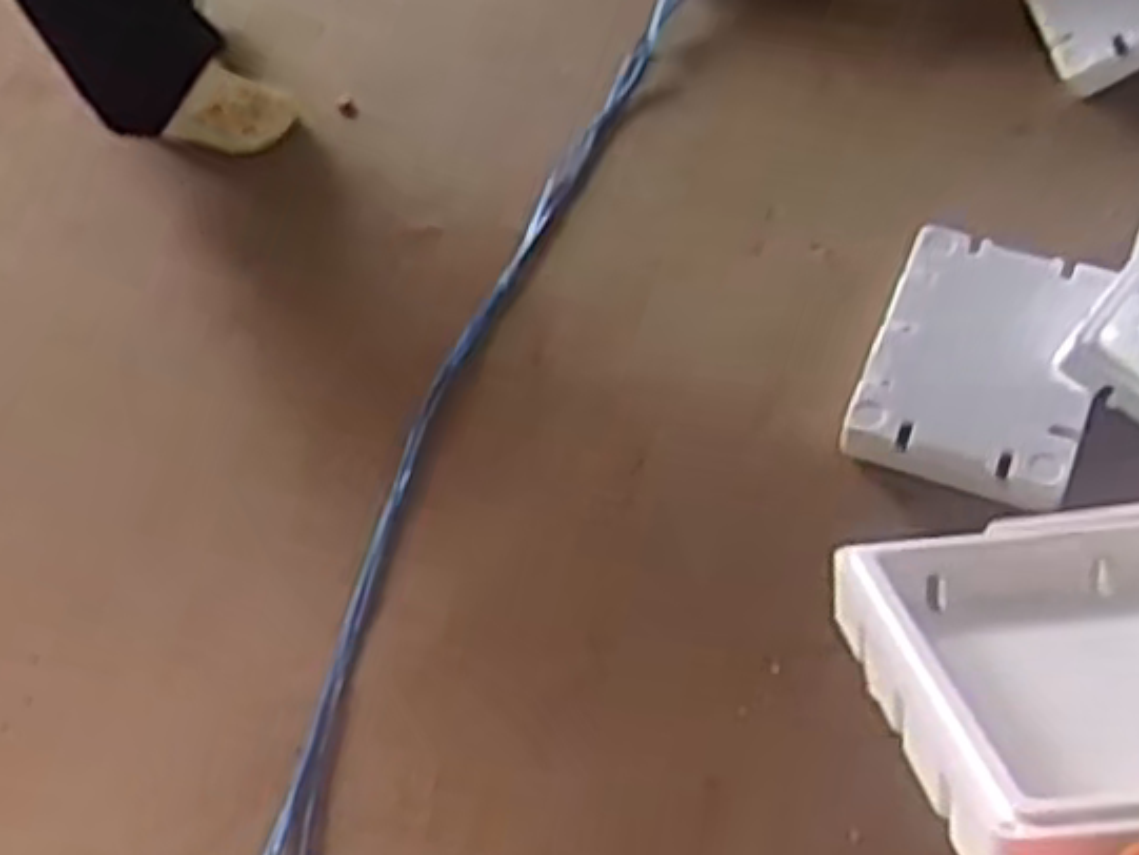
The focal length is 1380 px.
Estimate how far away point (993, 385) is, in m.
1.69
